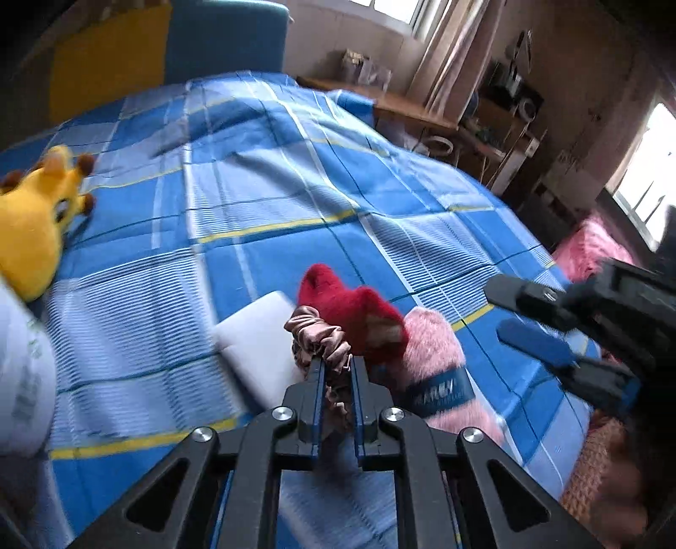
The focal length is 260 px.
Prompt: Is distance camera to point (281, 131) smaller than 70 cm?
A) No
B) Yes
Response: B) Yes

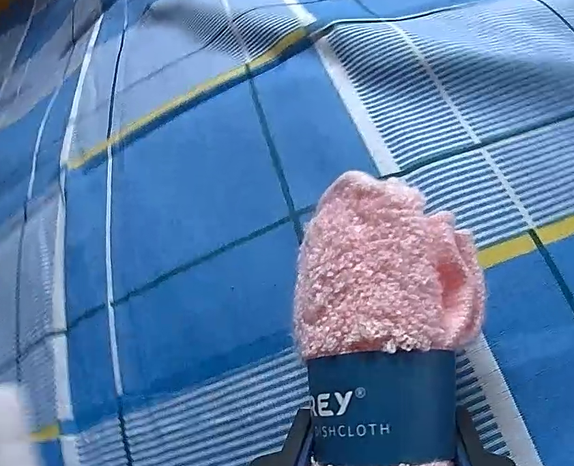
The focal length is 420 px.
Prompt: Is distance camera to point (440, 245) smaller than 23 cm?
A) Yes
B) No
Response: A) Yes

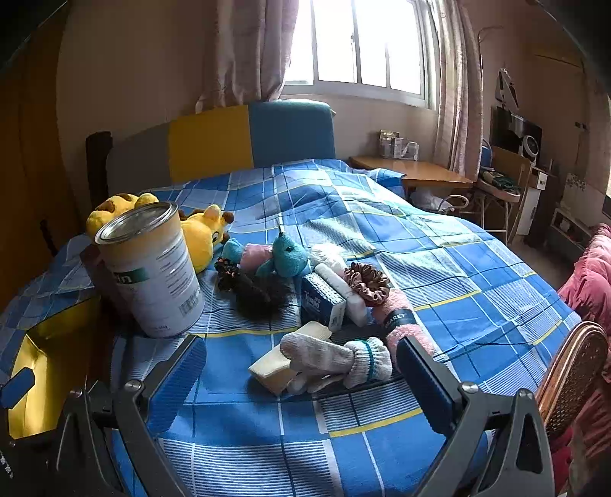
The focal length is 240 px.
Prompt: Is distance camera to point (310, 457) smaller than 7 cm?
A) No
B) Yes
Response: A) No

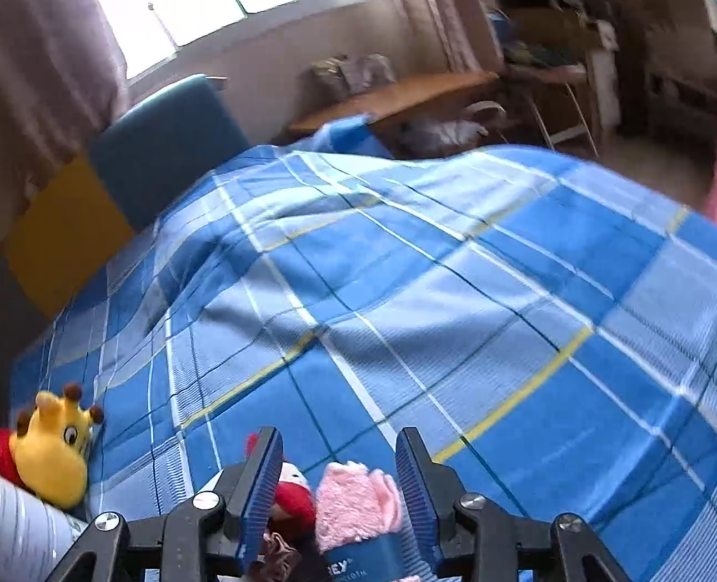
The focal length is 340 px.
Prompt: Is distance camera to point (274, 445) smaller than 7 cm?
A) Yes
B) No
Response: B) No

